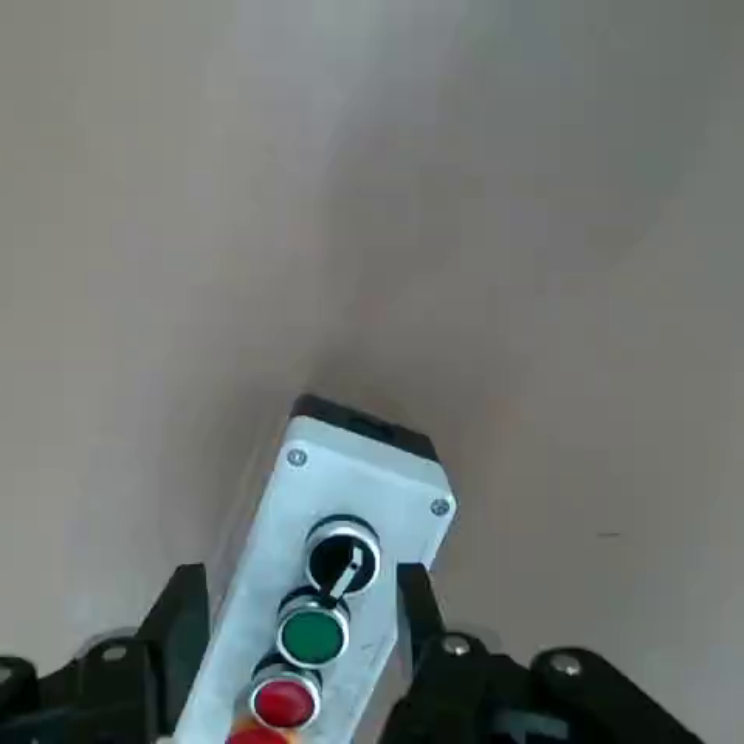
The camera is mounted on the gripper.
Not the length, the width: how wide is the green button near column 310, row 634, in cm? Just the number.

2.2

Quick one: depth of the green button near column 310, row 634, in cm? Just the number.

21.1

